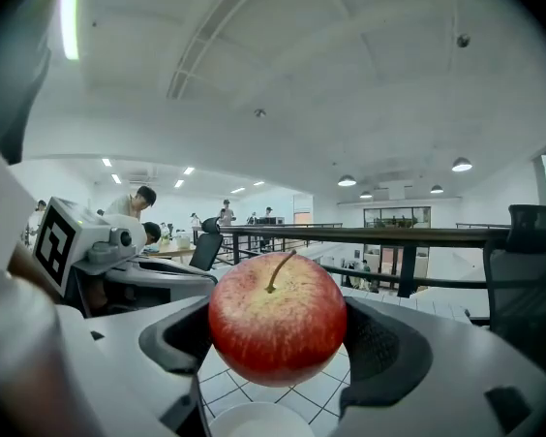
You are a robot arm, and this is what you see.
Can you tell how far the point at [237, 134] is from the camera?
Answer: 308.0 centimeters or so.
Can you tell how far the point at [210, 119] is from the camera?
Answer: 262.4 centimeters or so.
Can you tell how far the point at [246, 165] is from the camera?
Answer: 344.3 centimeters or so.
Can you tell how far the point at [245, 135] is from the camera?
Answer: 319.7 centimeters or so.
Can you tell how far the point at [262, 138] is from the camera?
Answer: 348.8 centimeters or so.
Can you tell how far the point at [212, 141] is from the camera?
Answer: 280.6 centimeters or so.
